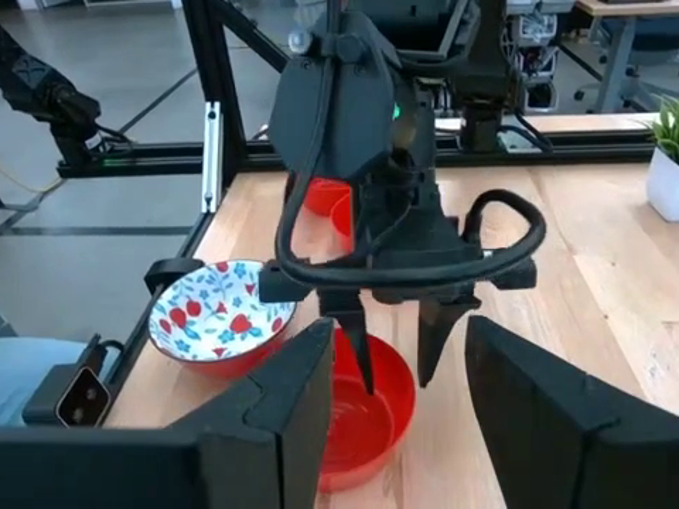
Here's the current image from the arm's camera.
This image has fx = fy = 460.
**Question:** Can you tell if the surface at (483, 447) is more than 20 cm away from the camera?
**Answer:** Yep

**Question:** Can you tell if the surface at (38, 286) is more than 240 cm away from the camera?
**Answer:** Nope

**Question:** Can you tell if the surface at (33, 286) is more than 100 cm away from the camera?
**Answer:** Yep

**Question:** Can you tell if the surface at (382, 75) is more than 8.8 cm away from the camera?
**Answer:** Yep

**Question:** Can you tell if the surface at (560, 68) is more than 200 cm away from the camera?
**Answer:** Yep

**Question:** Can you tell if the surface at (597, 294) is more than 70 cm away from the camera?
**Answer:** Nope

